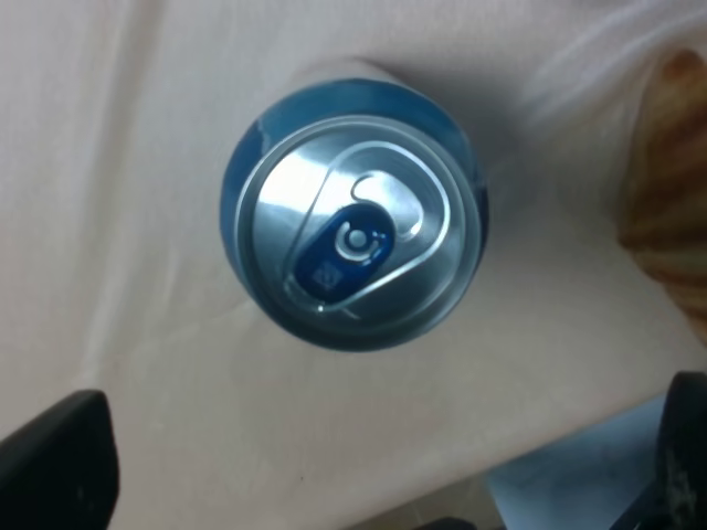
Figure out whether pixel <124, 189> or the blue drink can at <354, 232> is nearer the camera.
The blue drink can at <354, 232>.
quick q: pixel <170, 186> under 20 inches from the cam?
Yes.
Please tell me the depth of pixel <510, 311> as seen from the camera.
342 millimetres.
